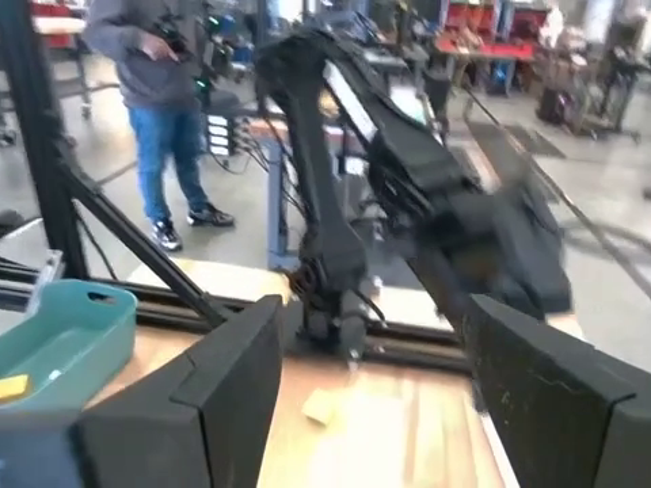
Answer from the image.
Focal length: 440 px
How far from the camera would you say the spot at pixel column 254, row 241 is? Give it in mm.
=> 2407 millimeters
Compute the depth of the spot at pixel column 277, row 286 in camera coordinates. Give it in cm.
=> 75.7 centimeters
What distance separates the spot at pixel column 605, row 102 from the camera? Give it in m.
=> 4.745 meters
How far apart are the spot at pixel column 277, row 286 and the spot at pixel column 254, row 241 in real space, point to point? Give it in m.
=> 1.680 meters
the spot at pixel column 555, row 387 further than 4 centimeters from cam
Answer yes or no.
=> Yes
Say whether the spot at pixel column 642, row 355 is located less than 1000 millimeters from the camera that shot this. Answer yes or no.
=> No
